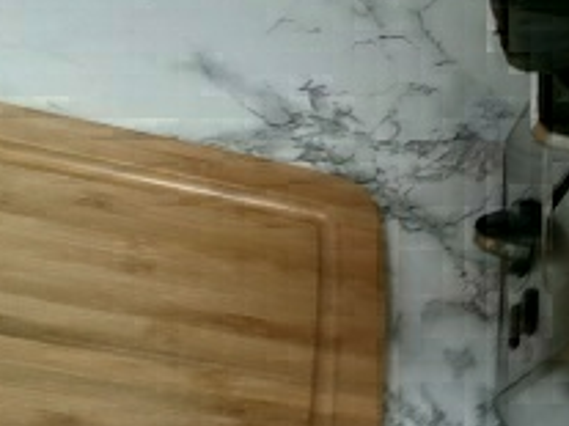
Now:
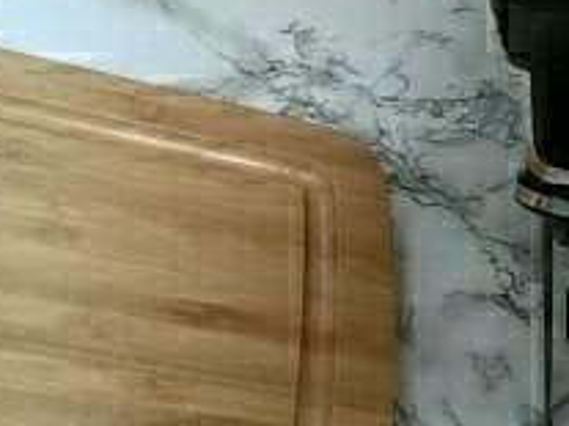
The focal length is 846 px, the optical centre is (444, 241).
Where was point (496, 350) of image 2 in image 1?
[463, 345]
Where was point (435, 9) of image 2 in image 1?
[423, 63]
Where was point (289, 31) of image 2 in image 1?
[305, 88]
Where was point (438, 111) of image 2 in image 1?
[423, 151]
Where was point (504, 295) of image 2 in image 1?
[471, 302]
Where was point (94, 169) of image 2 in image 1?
[161, 214]
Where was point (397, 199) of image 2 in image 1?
[389, 226]
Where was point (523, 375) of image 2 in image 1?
[482, 365]
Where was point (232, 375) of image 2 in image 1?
[265, 370]
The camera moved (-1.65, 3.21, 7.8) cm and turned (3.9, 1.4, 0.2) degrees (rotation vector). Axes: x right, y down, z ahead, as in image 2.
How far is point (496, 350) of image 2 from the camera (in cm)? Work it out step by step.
In image 1: (463, 345)
Lens distortion: small
Corrected for the turn = (463, 345) rotated by (-3.9, -1.4, -0.2) degrees = (443, 404)
Parallax in y = 404 - 350 = 54 px
Pixels from centre = 404 - 241 = 163 px
Depth = (focal length * move down - pixels from centre * move ahead) / parallax = (846 * 3.21 - 163 * 7.8) / 54 = (2715.66 - 1271.4) / 54 = 1444.26 / 54 = 26.7 cm
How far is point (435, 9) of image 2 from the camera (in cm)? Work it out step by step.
In image 1: (423, 63)
Lens distortion: small
Corrected for the turn = (423, 63) rotated by (-3.9, -1.4, -0.2) degrees = (402, 122)
Parallax in y = 122 - 9 = 113 px
Pixels from centre = 122 - 241 = -119 px
Depth = (focal length * move down - pixels from centre * move ahead) / parallax = (846 * 3.21 - (-119) * 7.8) / 113 = (2715.66 - (-928.2)) / 113 = 3643.86 / 113 = 32.2 cm
